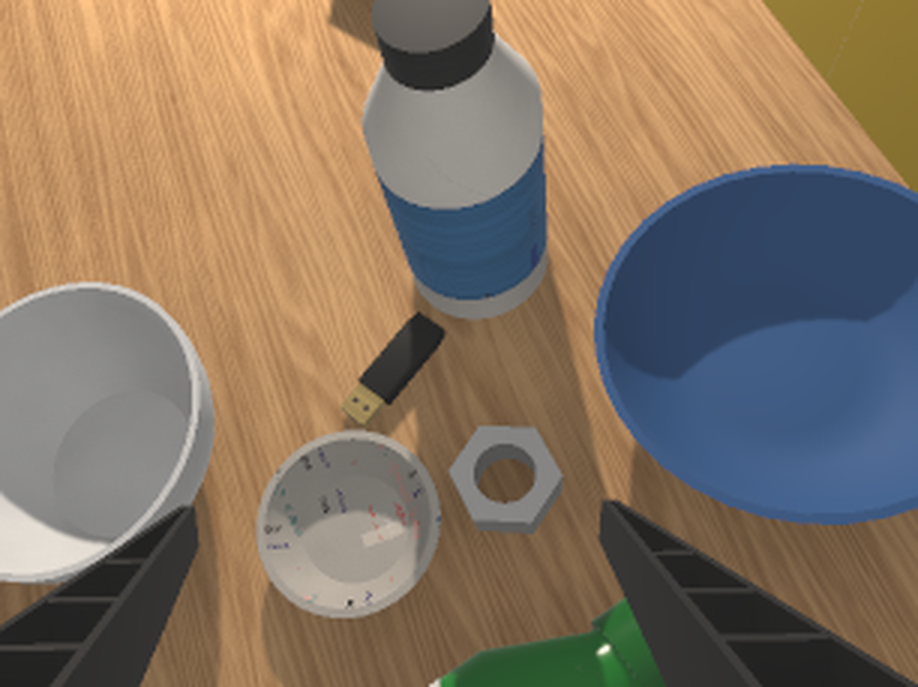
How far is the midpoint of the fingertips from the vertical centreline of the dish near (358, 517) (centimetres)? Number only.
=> 3.9
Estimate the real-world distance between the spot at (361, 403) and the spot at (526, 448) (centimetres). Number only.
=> 6.5
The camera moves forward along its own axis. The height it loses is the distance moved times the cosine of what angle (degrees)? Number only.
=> 26
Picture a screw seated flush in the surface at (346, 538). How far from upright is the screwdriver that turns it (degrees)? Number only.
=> 0
